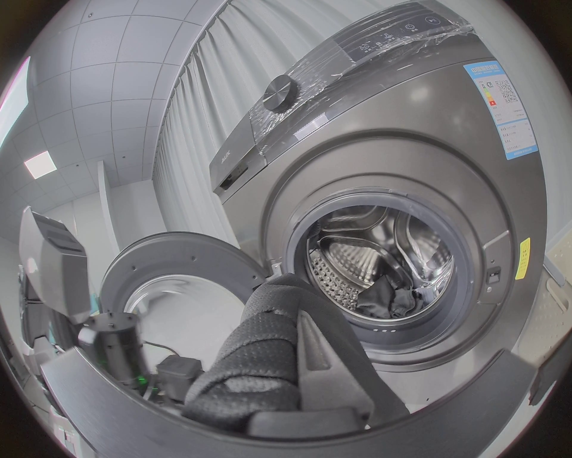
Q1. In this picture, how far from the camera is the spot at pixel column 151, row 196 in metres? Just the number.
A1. 3.08

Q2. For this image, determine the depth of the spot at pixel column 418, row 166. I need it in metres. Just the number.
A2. 0.13

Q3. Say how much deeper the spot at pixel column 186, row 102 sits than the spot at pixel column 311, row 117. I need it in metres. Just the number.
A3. 1.11

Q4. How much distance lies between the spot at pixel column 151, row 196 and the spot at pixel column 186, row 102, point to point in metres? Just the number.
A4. 2.92

